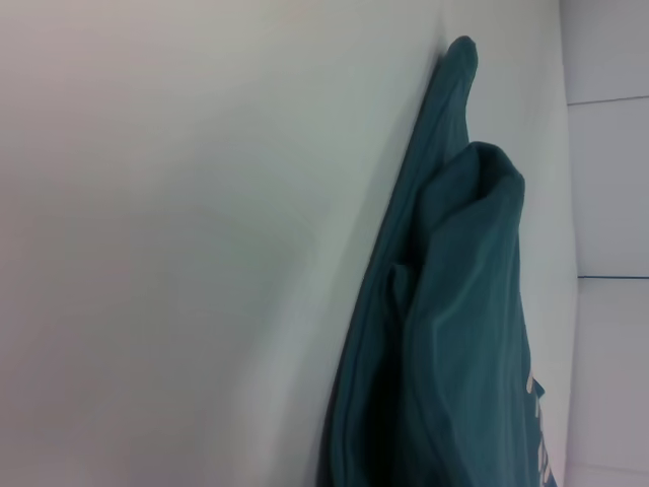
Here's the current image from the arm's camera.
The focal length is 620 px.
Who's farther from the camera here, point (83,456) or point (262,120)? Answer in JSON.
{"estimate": "point (262,120)"}
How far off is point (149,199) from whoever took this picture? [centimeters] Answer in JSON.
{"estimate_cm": 11.6}
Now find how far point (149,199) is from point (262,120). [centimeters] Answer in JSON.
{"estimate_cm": 4.6}
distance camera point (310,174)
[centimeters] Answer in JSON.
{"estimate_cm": 17.6}
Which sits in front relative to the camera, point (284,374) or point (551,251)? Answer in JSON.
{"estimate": "point (284,374)"}
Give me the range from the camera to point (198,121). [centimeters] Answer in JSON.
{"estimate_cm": 12.9}
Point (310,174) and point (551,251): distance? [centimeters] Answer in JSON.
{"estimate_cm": 66.1}
